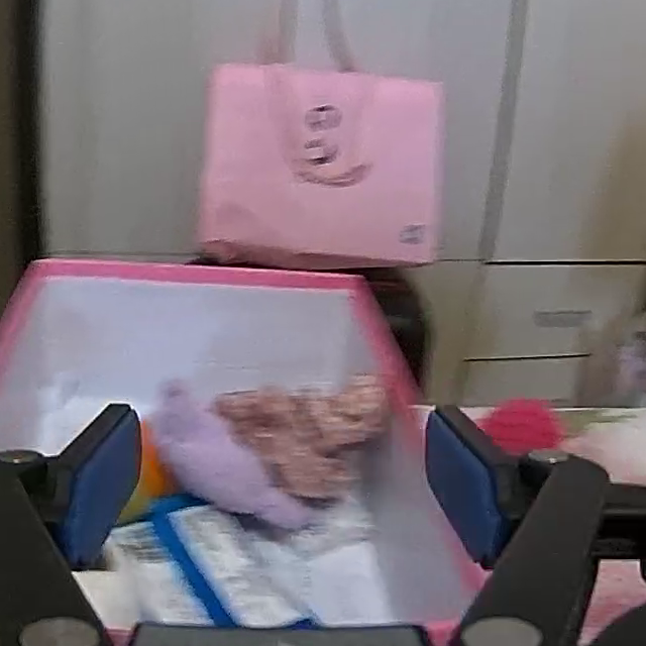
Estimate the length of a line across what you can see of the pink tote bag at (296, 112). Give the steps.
Real size ≈ 32.1 cm
Edges: (208, 108), (441, 121)
Size in the image = sqrt((441 - 208)^2 + (121 - 108)^2) = 233 px
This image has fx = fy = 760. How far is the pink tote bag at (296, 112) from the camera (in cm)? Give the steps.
Distance from the camera = focal length * real size / size in the image = 760 * 32.1 / 233 = 104.7 cm
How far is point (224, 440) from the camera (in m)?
0.376
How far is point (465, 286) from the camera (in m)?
1.242
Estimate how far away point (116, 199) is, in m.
1.123
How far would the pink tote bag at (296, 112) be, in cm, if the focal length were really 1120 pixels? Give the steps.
Distance from the camera = focal length * real size / size in the image = 1120 * 32.1 / 233 = 154.3 cm
